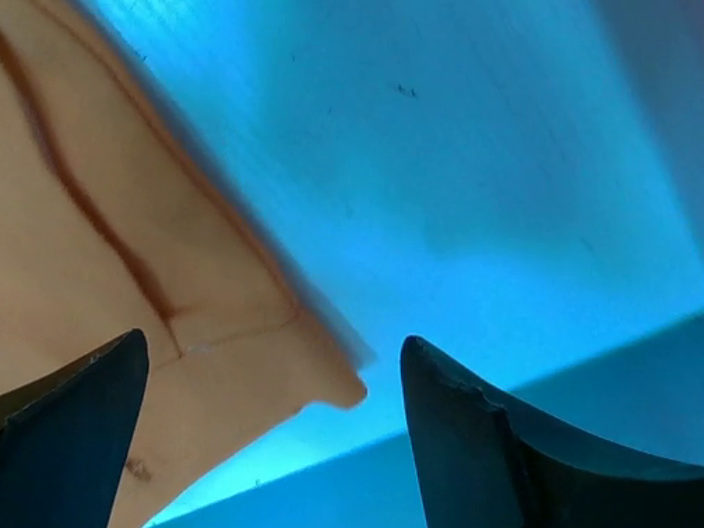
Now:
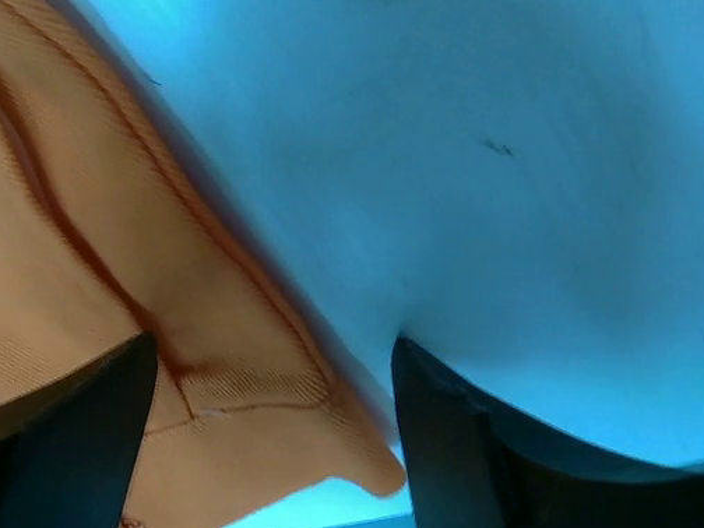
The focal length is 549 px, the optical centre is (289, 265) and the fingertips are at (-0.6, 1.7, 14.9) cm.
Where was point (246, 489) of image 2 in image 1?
[231, 423]
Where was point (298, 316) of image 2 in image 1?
[265, 251]
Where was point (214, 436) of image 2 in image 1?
[200, 369]
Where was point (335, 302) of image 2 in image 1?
[294, 235]
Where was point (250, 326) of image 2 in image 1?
[227, 262]
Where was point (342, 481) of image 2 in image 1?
[316, 404]
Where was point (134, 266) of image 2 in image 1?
[129, 216]
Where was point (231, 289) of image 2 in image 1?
[210, 230]
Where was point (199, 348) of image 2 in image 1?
[184, 290]
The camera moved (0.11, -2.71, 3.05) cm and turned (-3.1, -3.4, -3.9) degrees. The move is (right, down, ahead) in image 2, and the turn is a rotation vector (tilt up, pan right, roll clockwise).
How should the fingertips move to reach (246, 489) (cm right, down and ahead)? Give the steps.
Match in image 1: (231, 423)
Lens distortion: small
Without the rotation = (231, 423) rotated by (3.1, 3.4, 3.9) degrees = (255, 388)
Disparity in y = 388 - 489 = -101 px
Pixels from centre = 388 - 265 = 123 px
Depth = (focal length × move down - pixels from centre × move ahead) / disparity = (549 × (-2.71) - 123 × 3.05) / (-101) = (-1487.79 - 375.15) / (-101) = -1862.94 / (-101) = 18.4 cm
Right of the camera = (x - centre x) × depth / focal length = (246 - 289) × 18.4 / 549 = -1.4 cm
Down from the camera = (y - centre y) × depth / focal length = (489 - 265) × 18.4 / 549 = 7.5 cm
Offset = (right, down, depth) - fingertips = (-1.4, 7.5, 18.4) - (-0.6, 1.7, 14.9) = (-0.8, 5.8, 3.5) cm
Between the fingers? no
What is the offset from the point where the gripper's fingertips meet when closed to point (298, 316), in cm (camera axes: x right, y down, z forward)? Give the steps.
Match in image 1: (265, 251)
Lens distortion: small
Without the rotation = (265, 251) rotated by (3.1, 3.4, 3.9) degrees = (300, 221)
Disparity in y = 221 - 316 = -95 px
Pixels from centre = 221 - 265 = -44 px
Depth = (focal length × move down - pixels from centre × move ahead) / disparity = (549 × (-2.71) - (-44) × 3.05) / (-95) = (-1487.79 - (-134.2)) / (-95) = -1353.59 / (-95) = 14.2 cm
Right of the camera = (x - centre x) × depth / focal length = (298 - 289) × 14.2 / 549 = 0.2 cm
Down from the camera = (y - centre y) × depth / focal length = (316 - 265) × 14.2 / 549 = 1.3 cm
Offset = (right, down, depth) - fingertips = (0.2, 1.3, 14.2) - (-0.6, 1.7, 14.9) = (0.8, -0.4, -0.7) cm
Between the fingers? yes
